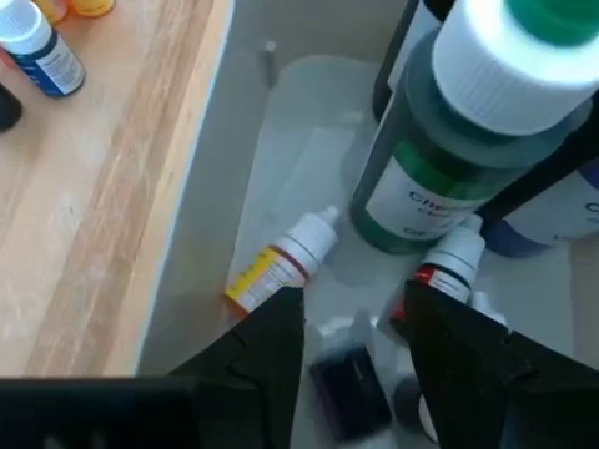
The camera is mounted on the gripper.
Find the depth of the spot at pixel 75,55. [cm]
17.0 centimeters from the camera.
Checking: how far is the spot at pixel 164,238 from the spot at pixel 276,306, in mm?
It comes to 76 millimeters.
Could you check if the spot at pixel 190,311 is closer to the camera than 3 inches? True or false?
False.
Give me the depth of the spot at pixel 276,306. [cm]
8.7 centimeters.
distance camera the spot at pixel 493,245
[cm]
Roughly 14.3 centimeters.
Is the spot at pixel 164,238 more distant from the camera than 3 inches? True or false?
True.
